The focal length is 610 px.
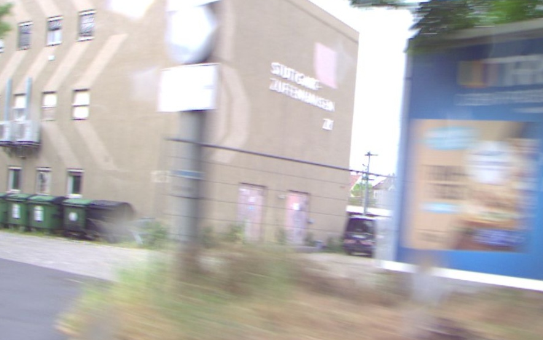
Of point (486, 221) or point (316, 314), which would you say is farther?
point (486, 221)

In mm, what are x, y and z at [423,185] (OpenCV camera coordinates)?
(1866, 192, 7317)

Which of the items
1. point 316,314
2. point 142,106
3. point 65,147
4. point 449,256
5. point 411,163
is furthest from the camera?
point 65,147

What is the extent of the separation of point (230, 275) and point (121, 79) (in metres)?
17.9

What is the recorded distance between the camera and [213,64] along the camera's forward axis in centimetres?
670

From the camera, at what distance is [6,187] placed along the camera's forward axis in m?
27.5

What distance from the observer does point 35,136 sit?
84.6ft

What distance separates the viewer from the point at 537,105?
21.3 ft

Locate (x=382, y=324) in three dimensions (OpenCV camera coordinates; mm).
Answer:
(1095, 1449, 5771)

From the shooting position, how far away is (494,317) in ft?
21.0

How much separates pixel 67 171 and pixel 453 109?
20495mm

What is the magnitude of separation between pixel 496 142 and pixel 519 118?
0.35 metres

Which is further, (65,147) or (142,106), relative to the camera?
(65,147)

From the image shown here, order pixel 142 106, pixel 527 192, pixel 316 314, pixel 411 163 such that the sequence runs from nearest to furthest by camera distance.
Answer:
pixel 316 314 → pixel 527 192 → pixel 411 163 → pixel 142 106

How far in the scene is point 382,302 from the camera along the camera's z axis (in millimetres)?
7665

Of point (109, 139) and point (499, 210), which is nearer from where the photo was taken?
point (499, 210)

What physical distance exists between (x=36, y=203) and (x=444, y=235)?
63.2 feet

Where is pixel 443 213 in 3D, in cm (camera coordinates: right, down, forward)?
(206, 49, 710)

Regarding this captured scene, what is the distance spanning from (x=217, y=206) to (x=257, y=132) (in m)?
3.62

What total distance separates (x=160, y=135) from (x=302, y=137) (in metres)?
7.60

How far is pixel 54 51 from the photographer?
26094 millimetres

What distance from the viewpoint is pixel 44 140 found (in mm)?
26020

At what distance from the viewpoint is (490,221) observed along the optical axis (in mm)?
6687
